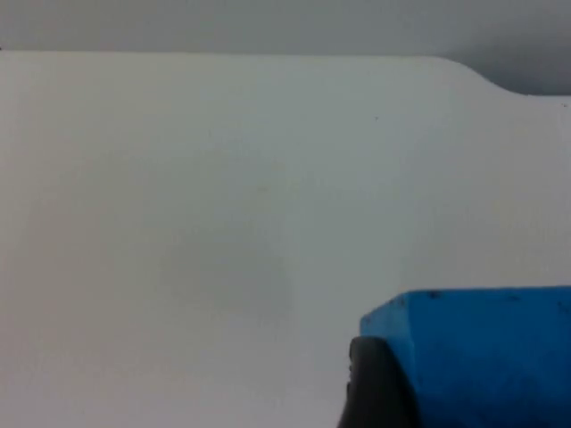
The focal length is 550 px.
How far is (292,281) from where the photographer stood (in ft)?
0.923

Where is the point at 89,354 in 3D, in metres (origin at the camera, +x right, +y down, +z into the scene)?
(-0.092, 0.061, 0.256)

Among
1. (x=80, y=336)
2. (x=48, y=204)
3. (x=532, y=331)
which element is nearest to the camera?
(x=532, y=331)

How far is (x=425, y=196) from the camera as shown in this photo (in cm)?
30.9

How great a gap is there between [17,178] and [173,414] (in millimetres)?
144

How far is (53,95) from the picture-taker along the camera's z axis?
0.997 feet

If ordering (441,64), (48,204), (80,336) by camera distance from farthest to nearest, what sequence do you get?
(441,64)
(48,204)
(80,336)

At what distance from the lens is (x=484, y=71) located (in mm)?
366

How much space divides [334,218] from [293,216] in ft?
0.072

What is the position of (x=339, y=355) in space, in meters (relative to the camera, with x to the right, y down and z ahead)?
(0.025, 0.065, 0.270)

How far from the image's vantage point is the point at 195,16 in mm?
298

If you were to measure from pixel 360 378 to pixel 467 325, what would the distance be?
2.1 centimetres

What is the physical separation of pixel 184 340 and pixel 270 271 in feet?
0.179

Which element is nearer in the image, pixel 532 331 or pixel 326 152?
pixel 532 331

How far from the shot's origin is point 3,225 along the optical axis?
0.274 meters

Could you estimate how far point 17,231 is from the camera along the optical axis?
0.897 ft

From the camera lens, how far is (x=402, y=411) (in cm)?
8.4

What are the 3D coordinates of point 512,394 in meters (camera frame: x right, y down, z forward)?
(0.037, 0.028, 0.092)

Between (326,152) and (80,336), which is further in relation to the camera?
(326,152)

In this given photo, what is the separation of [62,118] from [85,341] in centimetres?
12.3

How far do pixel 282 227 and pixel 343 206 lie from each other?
1.44 inches

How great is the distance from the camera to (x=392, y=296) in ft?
0.934

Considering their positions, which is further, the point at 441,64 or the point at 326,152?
the point at 441,64
